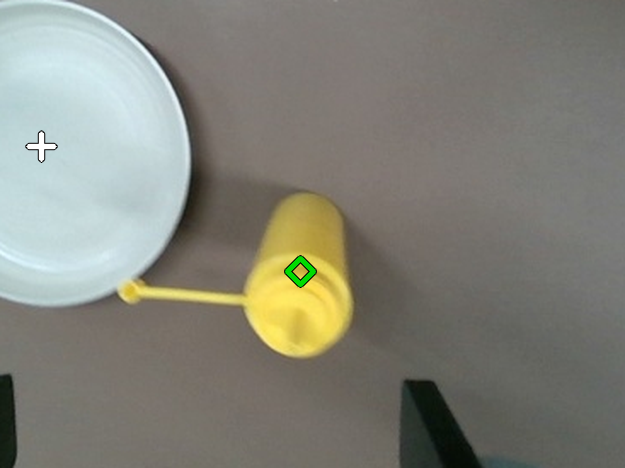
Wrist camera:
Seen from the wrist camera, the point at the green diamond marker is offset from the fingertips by 1.2 inches to the right.
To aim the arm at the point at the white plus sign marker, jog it 5.1 inches to the left and 1.3 inches up.
